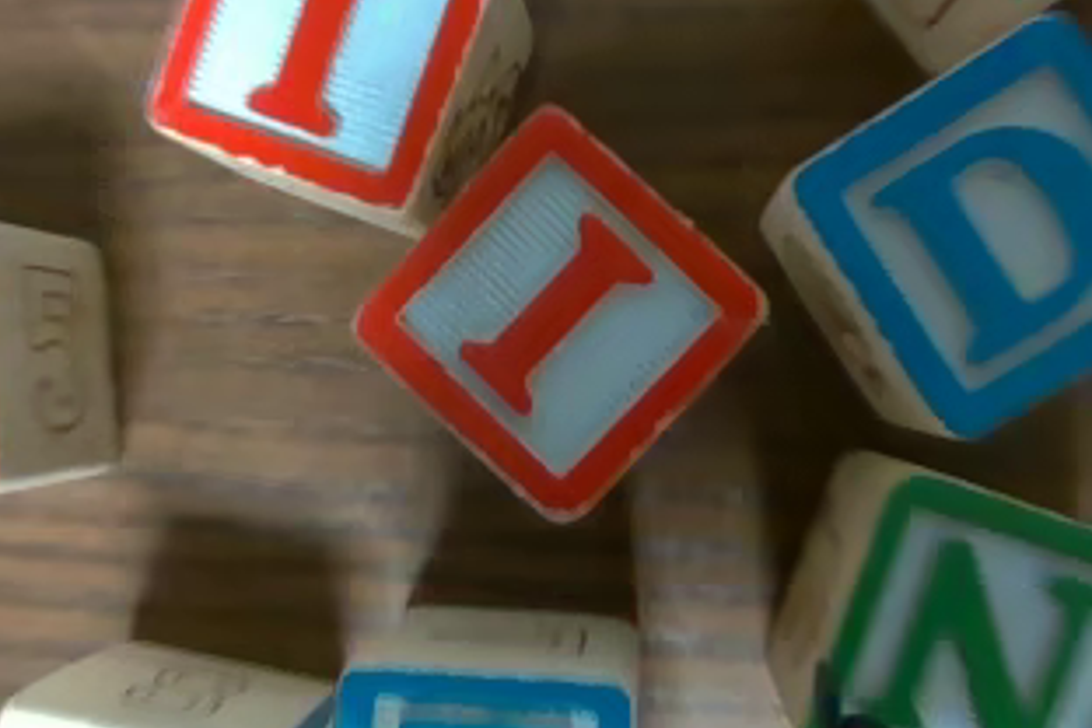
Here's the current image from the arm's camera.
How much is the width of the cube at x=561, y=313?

0.029 meters.

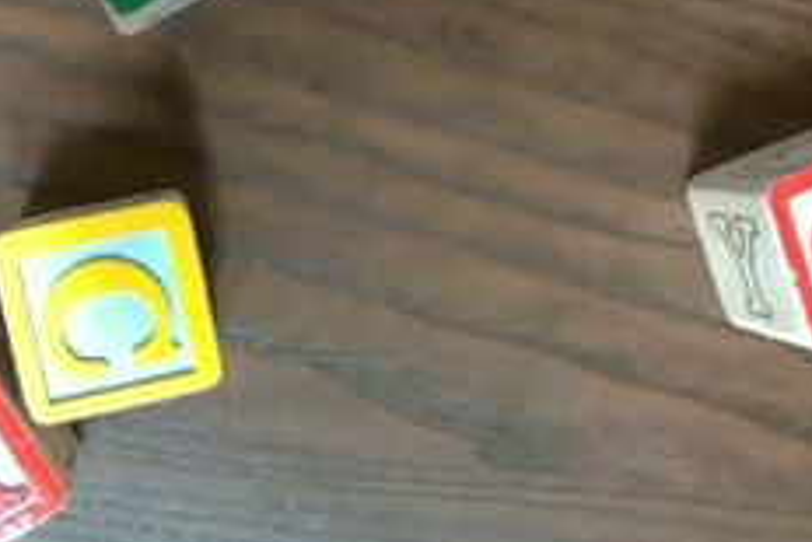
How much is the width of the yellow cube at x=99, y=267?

0.030 meters.

